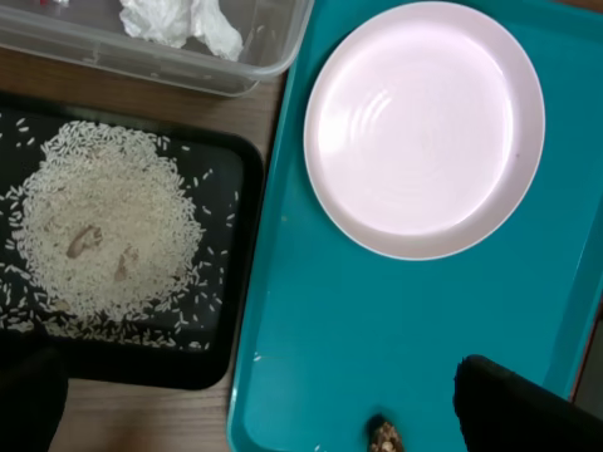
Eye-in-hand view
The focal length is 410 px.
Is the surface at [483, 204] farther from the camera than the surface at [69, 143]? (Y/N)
Y.
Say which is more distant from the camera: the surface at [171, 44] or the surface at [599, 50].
The surface at [599, 50].
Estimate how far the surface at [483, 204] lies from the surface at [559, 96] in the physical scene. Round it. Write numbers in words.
Eleven centimetres.
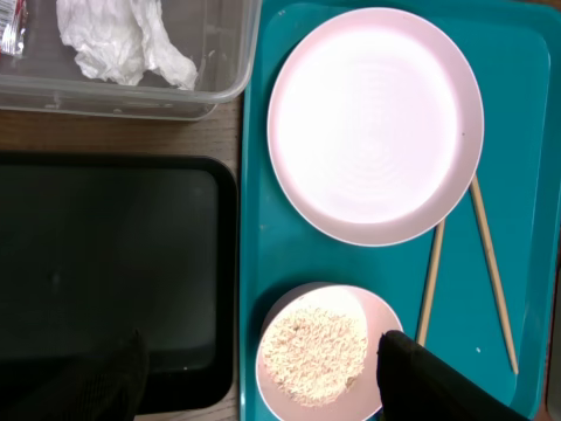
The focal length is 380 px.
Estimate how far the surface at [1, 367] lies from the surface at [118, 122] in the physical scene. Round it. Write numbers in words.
Twenty-one centimetres.
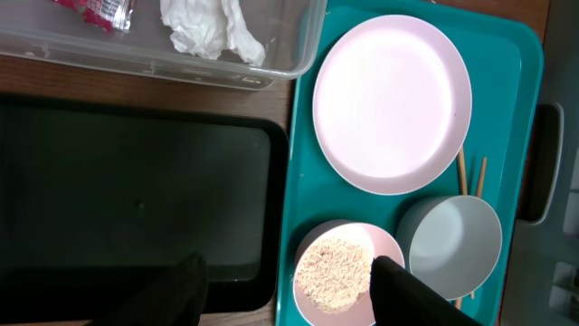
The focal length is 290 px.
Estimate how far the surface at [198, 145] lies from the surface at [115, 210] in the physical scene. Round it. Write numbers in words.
Ten centimetres.
